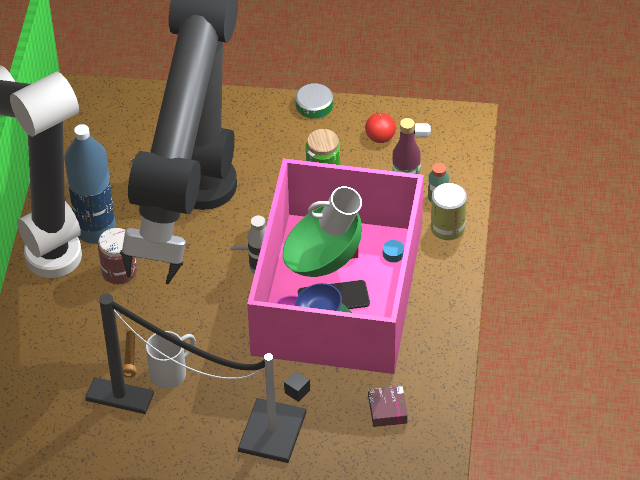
**Question:** Compute the depth of the jar at pixel (114, 257) in camera coordinates.
[1] 15.0ft
[2] 29.0ft
**Answer:** 1

**Question:** Based on this photo, what's the distance between the cap at pixel (393, 251) and the block at pixel (296, 386)?
[1] 1.4ft
[2] 0.9ft
**Answer:** 1

**Question:** Estimate how far from the lens the spot at (160, 351) is.
[1] 9.7ft
[2] 14.7ft
**Answer:** 2

**Question:** Straight-line distance, the jar at pixel (114, 257) to the can at pixel (314, 101)?
[1] 1.0ft
[2] 2.1ft
[3] 0.5ft
[4] 0.2ft
**Answer:** 2

**Question:** For this image, is the camera closer to the cap at pixel (393, 251) or not, when compared with the spot at (542, 107)?
[1] No
[2] Yes
**Answer:** 2

**Question:** What is the direct line distance between the spot at (160, 351) and the spot at (52, 419)?
[1] 0.4ft
[2] 0.9ft
**Answer:** 2

**Question:** Can you tell how far the can at pixel (314, 101) is from the camera?
[1] 10.0ft
[2] 26.2ft
[3] 6.2ft
[4] 16.2ft
**Answer:** 4

